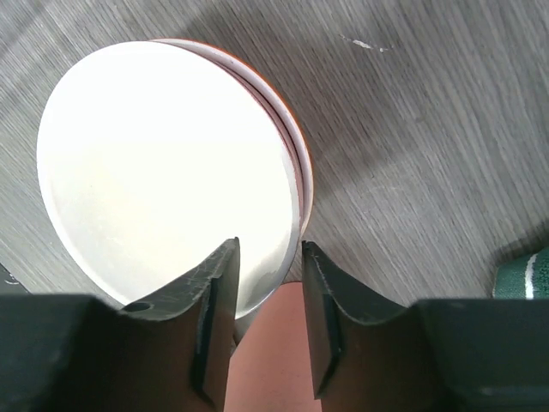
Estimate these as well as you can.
**The gripper needs to line up with the striped cloth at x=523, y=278; what side-to-side move does that take?
1) 0.131 m to the left
2) 0.131 m to the right**
2) 0.131 m to the right

**What's the distance to the striped cloth from the camera position?
1) 0.023 m
2) 0.088 m
3) 0.172 m
4) 0.045 m**
3) 0.172 m

